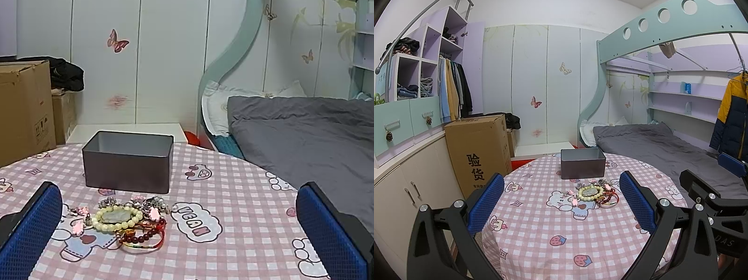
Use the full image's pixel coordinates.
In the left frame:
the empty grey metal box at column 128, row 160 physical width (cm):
14
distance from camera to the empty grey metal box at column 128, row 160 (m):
0.44
